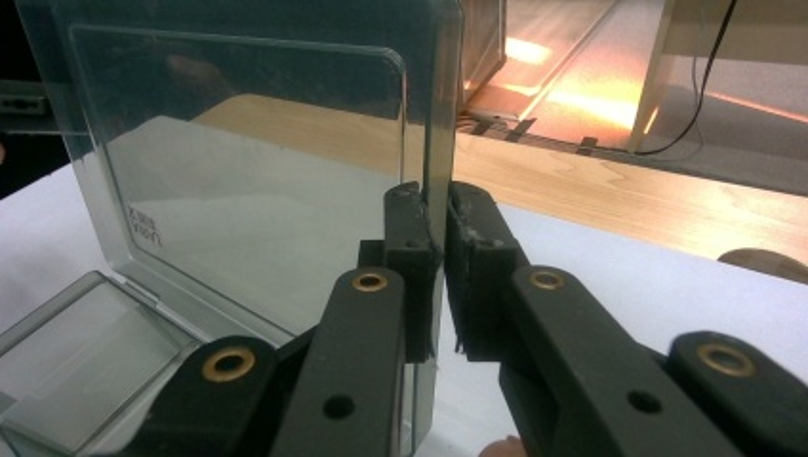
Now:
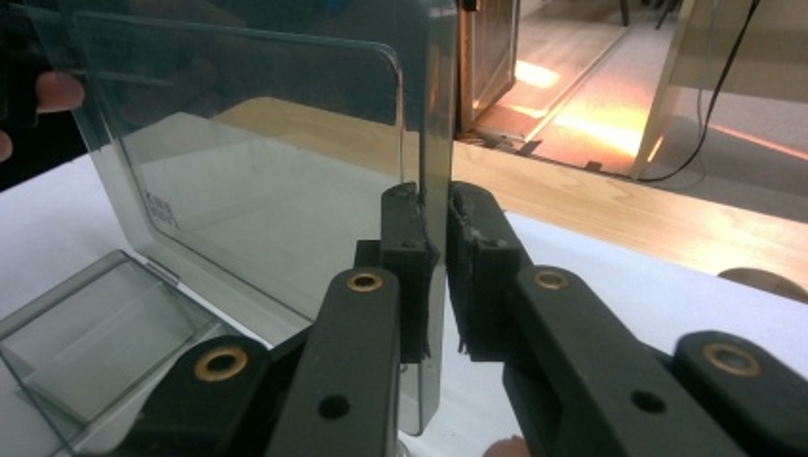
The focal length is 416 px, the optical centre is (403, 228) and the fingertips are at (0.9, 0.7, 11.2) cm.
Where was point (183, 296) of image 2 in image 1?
[162, 317]
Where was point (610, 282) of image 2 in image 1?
[608, 273]
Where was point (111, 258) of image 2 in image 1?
[87, 279]
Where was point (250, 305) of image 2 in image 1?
[233, 323]
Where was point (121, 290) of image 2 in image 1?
[98, 313]
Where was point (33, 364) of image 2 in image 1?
[13, 395]
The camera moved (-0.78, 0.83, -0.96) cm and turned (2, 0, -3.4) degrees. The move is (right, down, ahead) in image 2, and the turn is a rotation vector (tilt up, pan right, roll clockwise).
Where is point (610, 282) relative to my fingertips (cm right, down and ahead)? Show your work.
Match in image 1: (608, 273)
Lens distortion: small
Without the rotation = (608, 273) rotated by (-2, 0, 3.4) degrees = (606, 300)
Disparity in y = 300 − 282 = 18 px
Pixels from centre = 300 − 228 = 72 px
Depth = (focal length × move down − pixels from centre × move ahead) / disparity = (416 × 0.83 − 72 × (-0.96)) / 18 = (345.28 − (-69.12)) / 18 = 414.4 / 18 = 23.0 cm
Right of the camera ≈ 11.6 cm
Down from the camera ≈ 3.1 cm
Offset = (right, down, depth) − fingertips = (11.6, 3.1, 23.0) − (0.9, 0.7, 11.2) = (10.7, 2.4, 11.8) cm
Would closing now pinch that exact spot? no
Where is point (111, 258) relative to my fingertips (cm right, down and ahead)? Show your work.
Match in image 1: (87, 279)
Lens distortion: small
Without the rotation = (87, 279) rotated by (-2, 0, 3.4) degrees = (83, 275)
Disparity in x = 83 − 111 = -28 px
Pixels from centre = 83 − 403 = -320 px
Depth = (focal length × move right − pixels from centre × move ahead) / disparity = (416 × (-0.78) − (-320) × (-0.96)) / (-28) = (-324.48 − 307.2) / (-28) = -631.68 / (-28) = 22.6 cm
Right of the camera ≈ -16.1 cm
Down from the camera ≈ 1.6 cm
Offset = (right, down, depth) − fingertips = (-16.1, 1.6, 22.6) − (0.9, 0.7, 11.2) = (-17.0, 0.9, 11.4) cm
Would closing now pinch that exact spot? no
